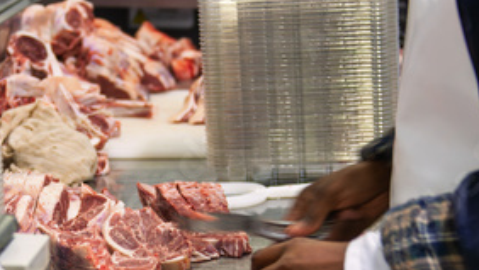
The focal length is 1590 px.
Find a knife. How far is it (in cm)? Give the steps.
Location: (247, 225)
Edges: (179, 221), (328, 231)
Size in pixels = sqrt((328 - 179)**2 + (231 - 221)**2) = 149 px
Actual size ~ 17.1 cm
Depth = focal length * actual size / size in pixels = 1590 * 17.1 / 149 = 182.5 cm
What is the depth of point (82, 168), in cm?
227.0
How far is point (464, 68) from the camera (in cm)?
157.3
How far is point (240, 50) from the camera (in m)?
2.216
